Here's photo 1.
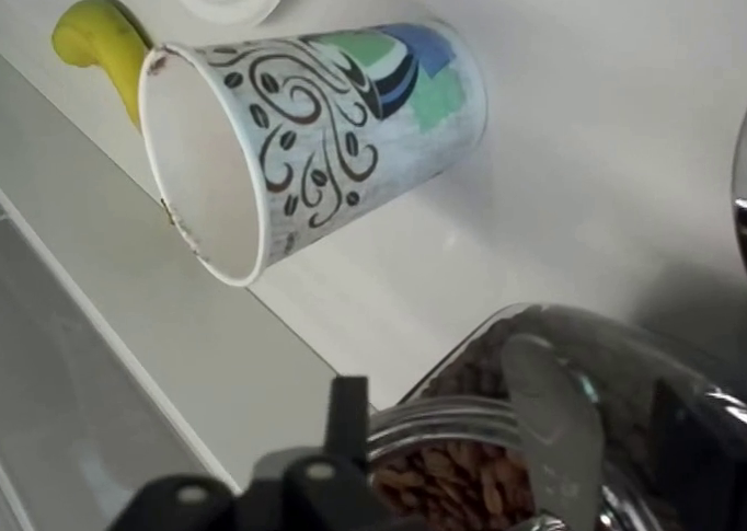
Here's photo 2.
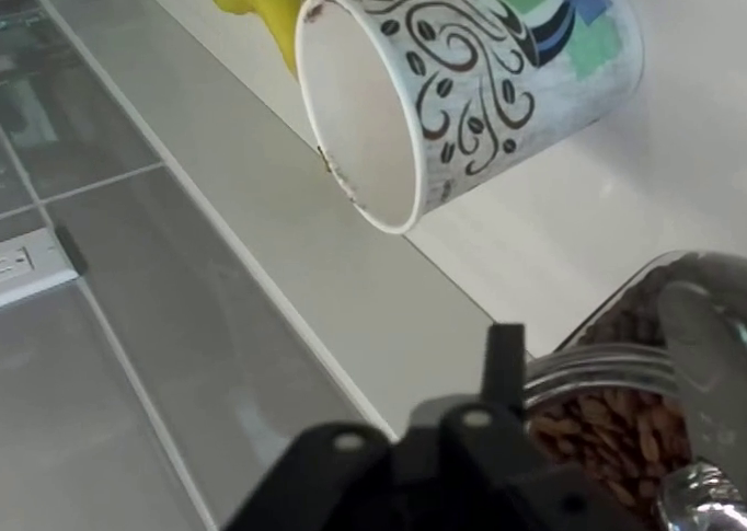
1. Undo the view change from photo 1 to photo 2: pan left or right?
Right.
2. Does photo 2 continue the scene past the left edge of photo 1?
Yes.
